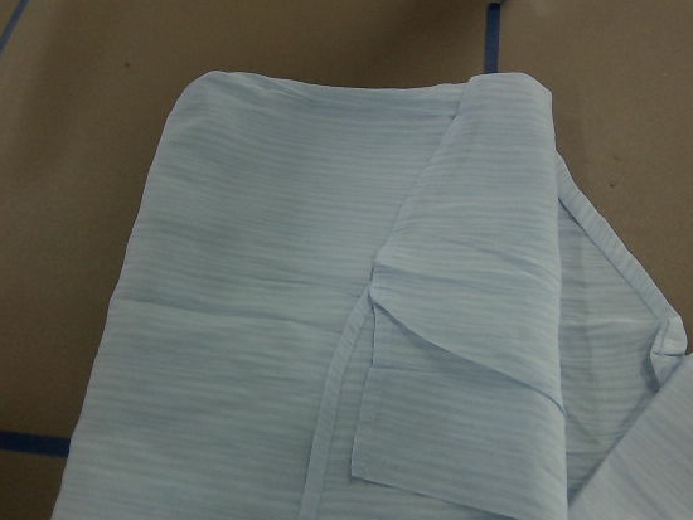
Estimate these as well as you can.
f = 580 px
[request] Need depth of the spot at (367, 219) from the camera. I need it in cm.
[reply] Seen from the camera, the spot at (367, 219) lies at a depth of 36.5cm.
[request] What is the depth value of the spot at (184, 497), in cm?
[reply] The spot at (184, 497) sits 29.4cm from the camera.
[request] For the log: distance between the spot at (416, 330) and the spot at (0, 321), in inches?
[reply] A straight line from the spot at (416, 330) to the spot at (0, 321) would be 10.0in long.
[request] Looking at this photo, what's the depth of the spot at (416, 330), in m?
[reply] From the lens, the spot at (416, 330) is about 0.321m away.
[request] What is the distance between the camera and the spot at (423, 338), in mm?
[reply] Looking through the camera, the spot at (423, 338) is about 319mm away.
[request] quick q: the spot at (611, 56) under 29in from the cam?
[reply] yes
